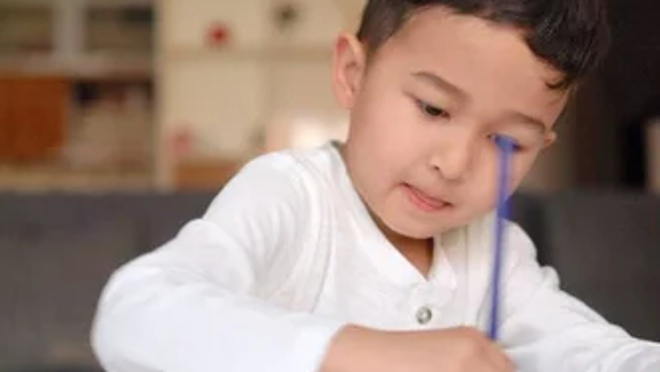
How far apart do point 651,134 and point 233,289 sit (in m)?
3.87

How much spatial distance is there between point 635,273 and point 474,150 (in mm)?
1476

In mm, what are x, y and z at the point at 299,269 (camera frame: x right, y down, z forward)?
(-23, 62, 950)

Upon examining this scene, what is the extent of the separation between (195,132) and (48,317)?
2492 mm

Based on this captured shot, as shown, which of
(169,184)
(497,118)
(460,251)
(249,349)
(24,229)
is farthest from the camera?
(169,184)

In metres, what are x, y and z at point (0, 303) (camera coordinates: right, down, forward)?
(-0.58, 0.21, 2.25)

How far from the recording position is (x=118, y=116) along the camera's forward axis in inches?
241

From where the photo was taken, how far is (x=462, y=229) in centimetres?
102

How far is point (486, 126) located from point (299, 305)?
0.72 feet

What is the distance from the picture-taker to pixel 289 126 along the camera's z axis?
4506 mm

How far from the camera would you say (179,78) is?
15.5 feet

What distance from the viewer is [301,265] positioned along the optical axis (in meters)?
0.95

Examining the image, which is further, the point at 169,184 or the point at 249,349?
the point at 169,184

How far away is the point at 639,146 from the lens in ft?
16.4

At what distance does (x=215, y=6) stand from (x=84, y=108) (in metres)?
1.62

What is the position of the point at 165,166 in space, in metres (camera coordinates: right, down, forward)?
(-0.60, -0.07, 4.71)

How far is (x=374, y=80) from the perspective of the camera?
3.00 ft

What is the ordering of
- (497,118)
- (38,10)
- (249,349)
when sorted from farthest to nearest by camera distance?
(38,10)
(497,118)
(249,349)

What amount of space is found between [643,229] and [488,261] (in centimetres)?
134

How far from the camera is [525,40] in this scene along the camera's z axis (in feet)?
2.78

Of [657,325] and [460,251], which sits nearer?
[460,251]

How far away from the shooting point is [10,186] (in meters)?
6.30
